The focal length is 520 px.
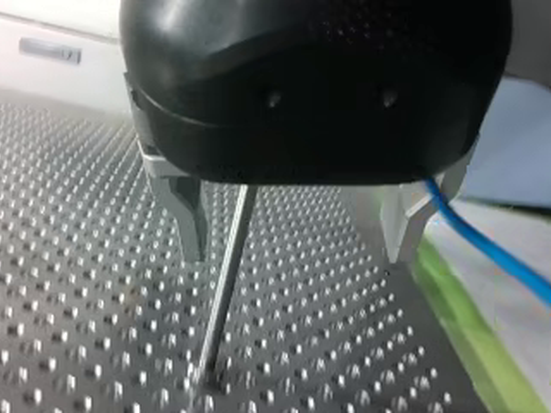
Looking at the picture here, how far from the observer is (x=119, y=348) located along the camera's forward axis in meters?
0.25

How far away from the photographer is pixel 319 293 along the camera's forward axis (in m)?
0.35

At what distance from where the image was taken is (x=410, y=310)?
0.36 m

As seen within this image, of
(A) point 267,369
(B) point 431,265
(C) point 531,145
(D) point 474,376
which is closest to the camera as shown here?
(A) point 267,369

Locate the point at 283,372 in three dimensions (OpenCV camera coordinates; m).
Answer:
(0.004, 0.084, 0.264)

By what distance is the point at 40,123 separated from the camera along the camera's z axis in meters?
0.54

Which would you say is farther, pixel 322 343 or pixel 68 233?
pixel 68 233

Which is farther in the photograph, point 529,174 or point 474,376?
point 529,174

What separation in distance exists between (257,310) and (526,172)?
655 millimetres

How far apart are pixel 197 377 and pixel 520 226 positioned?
55.4 cm

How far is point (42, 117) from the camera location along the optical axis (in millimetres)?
559

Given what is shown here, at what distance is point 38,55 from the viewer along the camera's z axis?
103.8cm

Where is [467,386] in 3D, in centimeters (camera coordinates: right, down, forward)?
(10.8, 10.1, 29.6)

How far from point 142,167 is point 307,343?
269 millimetres

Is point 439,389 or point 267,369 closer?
point 267,369

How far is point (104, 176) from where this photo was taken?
449 millimetres

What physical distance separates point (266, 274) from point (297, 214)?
135 millimetres

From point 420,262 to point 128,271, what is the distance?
254 mm

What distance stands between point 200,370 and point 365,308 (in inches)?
5.62

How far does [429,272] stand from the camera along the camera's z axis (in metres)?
0.43

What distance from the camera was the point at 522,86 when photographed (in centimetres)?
112.6

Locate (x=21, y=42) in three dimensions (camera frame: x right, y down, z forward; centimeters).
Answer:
(-49.8, -32.2, 102.6)

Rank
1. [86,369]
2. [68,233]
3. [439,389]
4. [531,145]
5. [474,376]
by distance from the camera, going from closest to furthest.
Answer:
[86,369] → [439,389] → [474,376] → [68,233] → [531,145]
